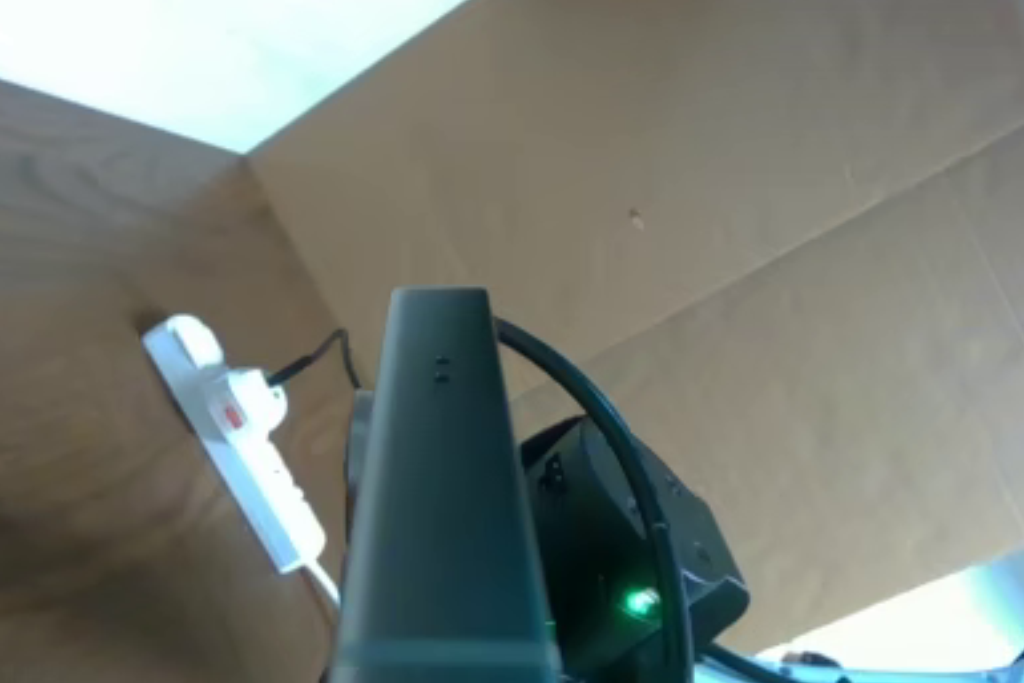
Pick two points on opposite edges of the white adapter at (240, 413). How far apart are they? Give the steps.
True size ≈ 20.5 cm
Opposite edges: (183, 317), (321, 547)
Size in pixels = √((321 - 183)² + (547 - 317)²) = 268 px
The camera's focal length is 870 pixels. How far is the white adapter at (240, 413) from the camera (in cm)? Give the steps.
Distance = focal length × true size / size in pixels = 870 × 20.5 / 268 = 66.5 cm
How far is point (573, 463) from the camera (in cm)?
21.9
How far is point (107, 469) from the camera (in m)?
0.532
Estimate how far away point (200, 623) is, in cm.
54.1
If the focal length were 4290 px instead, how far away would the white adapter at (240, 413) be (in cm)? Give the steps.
Distance = focal length × true size / size in pixels = 4290 × 20.5 / 268 = 328.2 cm
